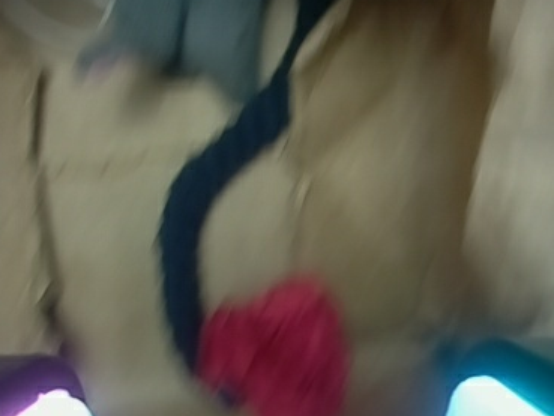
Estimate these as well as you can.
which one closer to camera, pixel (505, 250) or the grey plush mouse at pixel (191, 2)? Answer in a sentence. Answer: Of pixel (505, 250) and the grey plush mouse at pixel (191, 2), the camera is closer to pixel (505, 250).
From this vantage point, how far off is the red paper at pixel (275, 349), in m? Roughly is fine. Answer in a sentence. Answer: The red paper at pixel (275, 349) is at a depth of 0.17m.
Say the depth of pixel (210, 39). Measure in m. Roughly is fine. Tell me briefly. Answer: Measured from the camera, pixel (210, 39) is 0.17m away.
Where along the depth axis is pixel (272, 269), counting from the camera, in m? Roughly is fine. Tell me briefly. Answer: From the viewpoint of this photo, pixel (272, 269) is 0.21m away.
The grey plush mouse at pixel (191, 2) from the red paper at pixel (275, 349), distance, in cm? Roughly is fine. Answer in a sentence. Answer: The Euclidean distance from the grey plush mouse at pixel (191, 2) to the red paper at pixel (275, 349) measures 12cm.
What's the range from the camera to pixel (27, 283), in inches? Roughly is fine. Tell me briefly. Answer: Pixel (27, 283) lies at roughly 8in from the camera.
